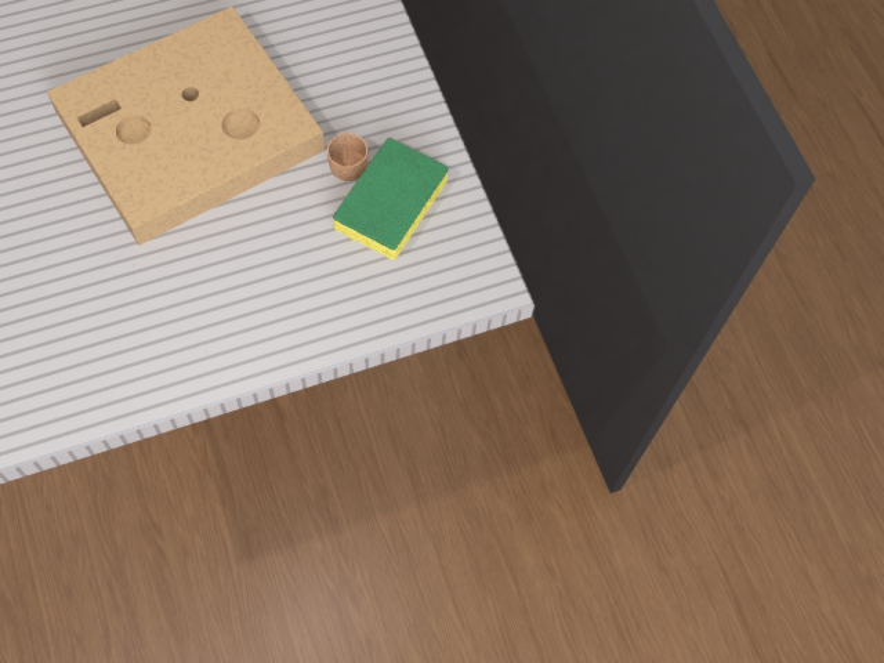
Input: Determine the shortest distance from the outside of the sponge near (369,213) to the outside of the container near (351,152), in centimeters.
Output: 0.5
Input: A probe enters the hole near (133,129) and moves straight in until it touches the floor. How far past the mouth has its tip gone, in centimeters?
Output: 0.9
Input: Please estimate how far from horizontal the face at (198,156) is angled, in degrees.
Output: 0
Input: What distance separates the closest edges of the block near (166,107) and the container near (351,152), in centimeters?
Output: 1.0
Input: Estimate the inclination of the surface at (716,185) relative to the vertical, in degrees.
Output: 0
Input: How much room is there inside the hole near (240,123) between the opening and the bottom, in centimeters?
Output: 0.9
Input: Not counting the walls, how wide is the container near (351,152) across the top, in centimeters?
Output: 3.8
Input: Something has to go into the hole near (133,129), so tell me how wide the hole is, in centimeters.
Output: 3.5
